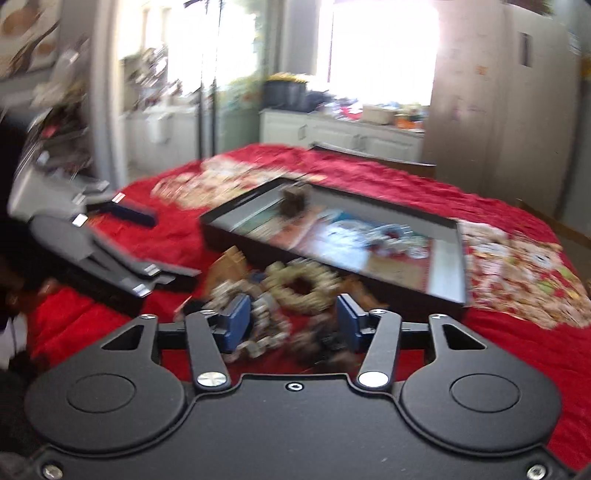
1. Using depth, how far is the spot at (141, 43) from the spot at (486, 130)? [m]
4.21 m
2. Distance from camera: which is greater, the spot at (154, 135) or the spot at (446, 144)?
The spot at (154, 135)
3. What's the as-the-crow-flies distance from the spot at (359, 190) to the spot at (446, 144)? [m]
1.05 m
4. Checking: how far is the spot at (255, 206) from my camera right now? [m]
0.43 m
5. Please compute the straight-line distance between the spot at (154, 135) and the spot at (266, 28). [m]
1.66 m
6. Please tell me the depth of the spot at (266, 28) as seen from the camera. [m]
2.02 m
7. I'd like the distance from the camera to the spot at (486, 130). [m]
1.11 m
8. Depth reading at the spot at (141, 43)? [m]
2.79 m
